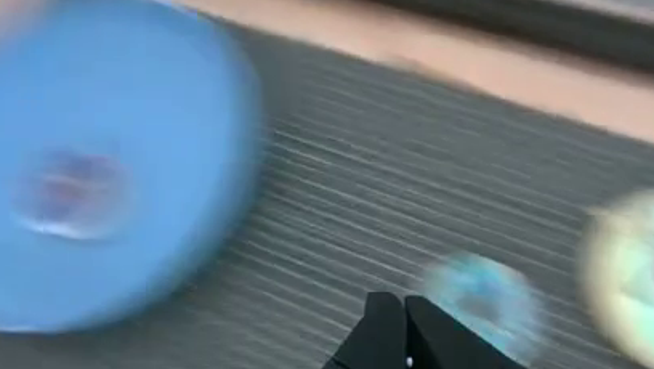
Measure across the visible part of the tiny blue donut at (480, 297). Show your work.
Real size ≈ 5.7 cm
Edges: (439, 262), (539, 332)
Size in the image = √((539 - 439)² + (332 - 262)²) = 122 px
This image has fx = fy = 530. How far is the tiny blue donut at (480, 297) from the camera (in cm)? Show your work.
Distance from the camera = focal length × real size / size in the image = 530 × 5.7 / 122 = 24.8 cm
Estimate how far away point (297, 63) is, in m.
0.31
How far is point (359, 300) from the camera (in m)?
0.26
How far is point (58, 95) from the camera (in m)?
0.32
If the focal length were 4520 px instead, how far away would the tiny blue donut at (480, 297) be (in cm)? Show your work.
Distance from the camera = focal length × real size / size in the image = 4520 × 5.7 / 122 = 211.2 cm
